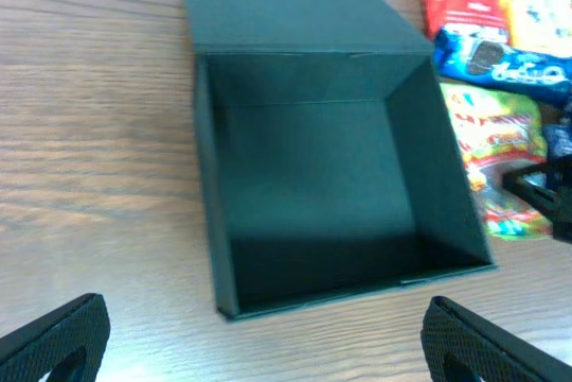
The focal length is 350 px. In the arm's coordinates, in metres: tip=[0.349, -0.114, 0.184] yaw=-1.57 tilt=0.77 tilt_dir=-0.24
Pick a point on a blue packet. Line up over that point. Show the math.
Blue packet: at (478, 62)
Spot straight below the gripper: (206, 299)
Error right in the image ≈ 0.260 m
Error up in the image ≈ 0.235 m
Image right, in the arm's axes = (cos(yaw), sin(yaw)) = (cos(-1.57), sin(-1.57)) = (0.001, -1.000)
Image up, in the arm's axes = (-sin(yaw), cos(yaw)) = (1.000, 0.001)
Move = error right * image right + error up * image up = 0.260 * (0.001, -1.000) + 0.235 * (1.000, 0.001) = (0.235, -0.260) m
Target = tip + move = (0.349, -0.114) + (0.235, -0.260) = (0.584, -0.374) m
Length of the move = sqrt(0.235^2 + (-0.260)^2) = 0.350 m
Lined up already (within 0.02 m)? 0.350 >= 0.02, so no
